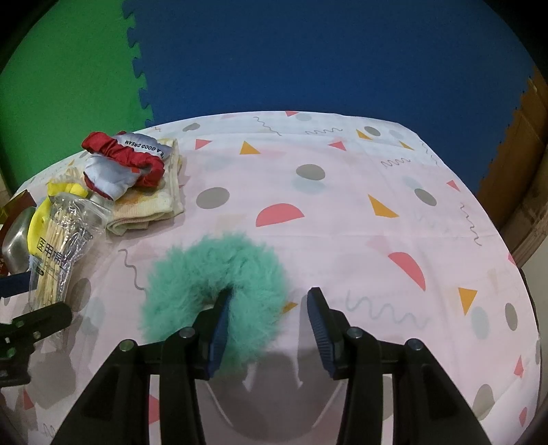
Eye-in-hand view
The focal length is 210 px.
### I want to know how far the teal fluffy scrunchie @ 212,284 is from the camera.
104 mm

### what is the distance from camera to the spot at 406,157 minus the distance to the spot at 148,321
159 mm

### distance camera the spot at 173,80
281 mm

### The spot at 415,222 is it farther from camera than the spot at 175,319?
yes

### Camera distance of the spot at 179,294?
100 mm

